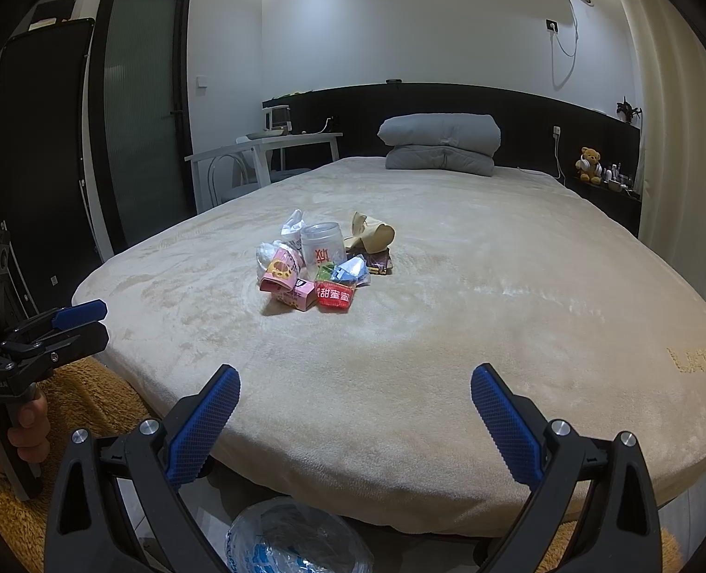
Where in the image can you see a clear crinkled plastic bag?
[300,547]

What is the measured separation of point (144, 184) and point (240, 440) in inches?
64.05

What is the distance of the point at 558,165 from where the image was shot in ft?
4.86

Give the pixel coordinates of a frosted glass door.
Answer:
(138, 121)

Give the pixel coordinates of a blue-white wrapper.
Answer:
(351, 269)

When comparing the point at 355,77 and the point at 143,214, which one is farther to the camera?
the point at 355,77

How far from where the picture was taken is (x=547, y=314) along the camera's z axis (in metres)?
0.29

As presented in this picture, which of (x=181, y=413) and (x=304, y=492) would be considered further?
(x=304, y=492)

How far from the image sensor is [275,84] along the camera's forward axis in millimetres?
1924

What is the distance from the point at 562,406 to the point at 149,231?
71.89 inches

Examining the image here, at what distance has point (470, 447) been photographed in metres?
0.19

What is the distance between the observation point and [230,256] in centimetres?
49.9

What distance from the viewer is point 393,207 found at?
0.70 metres

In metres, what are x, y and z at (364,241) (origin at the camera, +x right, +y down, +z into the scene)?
(0.016, -0.065, 0.411)

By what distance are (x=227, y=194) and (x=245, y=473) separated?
5.604ft

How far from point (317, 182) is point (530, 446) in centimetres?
123.2

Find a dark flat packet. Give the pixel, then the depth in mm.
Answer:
(380, 260), 427 mm

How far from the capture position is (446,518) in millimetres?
190

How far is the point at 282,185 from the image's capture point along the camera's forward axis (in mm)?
1126

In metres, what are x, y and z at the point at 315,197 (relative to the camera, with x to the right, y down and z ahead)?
(-0.122, -0.288, 0.887)

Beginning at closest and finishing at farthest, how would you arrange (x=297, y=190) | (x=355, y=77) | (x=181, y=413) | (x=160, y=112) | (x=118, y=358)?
(x=181, y=413)
(x=118, y=358)
(x=297, y=190)
(x=160, y=112)
(x=355, y=77)

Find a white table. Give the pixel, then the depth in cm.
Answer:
(263,149), 125.4 cm
